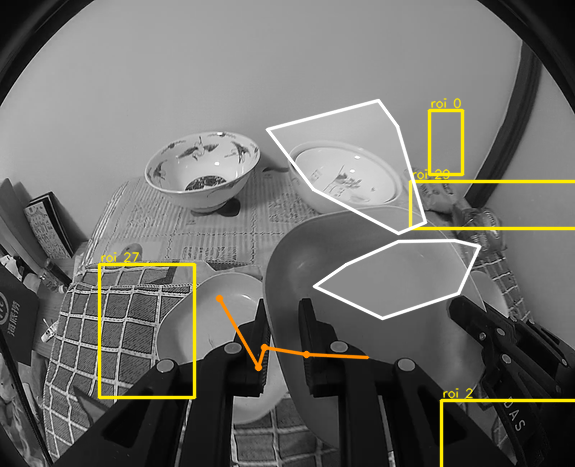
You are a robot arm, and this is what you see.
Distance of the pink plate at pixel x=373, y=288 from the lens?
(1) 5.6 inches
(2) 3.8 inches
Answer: 1
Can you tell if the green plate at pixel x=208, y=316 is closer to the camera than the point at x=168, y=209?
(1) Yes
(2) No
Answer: 1
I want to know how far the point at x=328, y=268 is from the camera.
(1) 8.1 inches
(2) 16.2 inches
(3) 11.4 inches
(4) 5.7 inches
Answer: 4
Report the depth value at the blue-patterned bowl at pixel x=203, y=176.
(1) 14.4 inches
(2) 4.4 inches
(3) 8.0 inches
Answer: 1
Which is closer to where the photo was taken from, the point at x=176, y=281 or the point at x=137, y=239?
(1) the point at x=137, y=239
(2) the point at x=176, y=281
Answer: 2
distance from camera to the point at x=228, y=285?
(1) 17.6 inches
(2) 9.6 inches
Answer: 2
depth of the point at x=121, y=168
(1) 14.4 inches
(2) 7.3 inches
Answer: 1
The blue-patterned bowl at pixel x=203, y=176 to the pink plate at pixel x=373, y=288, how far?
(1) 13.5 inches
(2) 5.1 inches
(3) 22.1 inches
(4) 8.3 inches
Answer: 1
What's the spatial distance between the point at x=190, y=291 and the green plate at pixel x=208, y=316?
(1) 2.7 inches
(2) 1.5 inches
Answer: 2
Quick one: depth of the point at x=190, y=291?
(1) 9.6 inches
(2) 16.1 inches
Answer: 1
